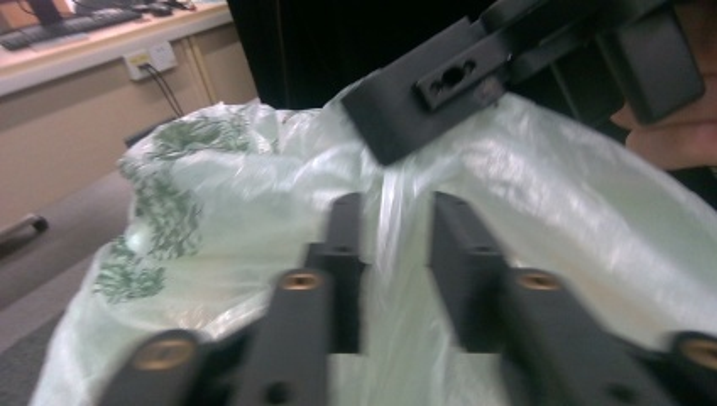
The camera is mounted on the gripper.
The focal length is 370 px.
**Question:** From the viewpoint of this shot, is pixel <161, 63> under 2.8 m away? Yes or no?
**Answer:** Yes.

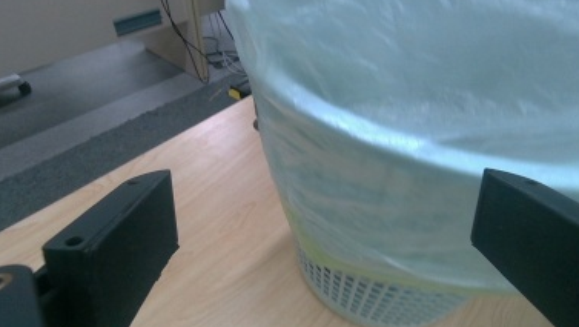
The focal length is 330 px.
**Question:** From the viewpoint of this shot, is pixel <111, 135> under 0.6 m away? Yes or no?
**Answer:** No.

